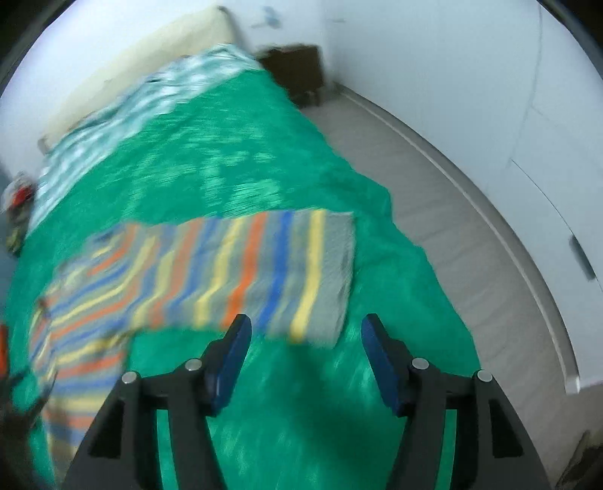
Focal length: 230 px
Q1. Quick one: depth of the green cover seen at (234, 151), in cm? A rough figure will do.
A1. ~31 cm

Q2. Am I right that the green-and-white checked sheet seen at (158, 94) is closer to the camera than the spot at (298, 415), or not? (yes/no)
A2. No

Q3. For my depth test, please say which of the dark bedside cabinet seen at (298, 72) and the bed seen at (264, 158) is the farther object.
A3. The dark bedside cabinet

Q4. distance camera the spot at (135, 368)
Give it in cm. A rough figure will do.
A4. ~18 cm

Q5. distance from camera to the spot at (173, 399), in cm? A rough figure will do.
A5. ~5 cm

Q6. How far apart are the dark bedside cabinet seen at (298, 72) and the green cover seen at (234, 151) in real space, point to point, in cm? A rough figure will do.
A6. ~131 cm

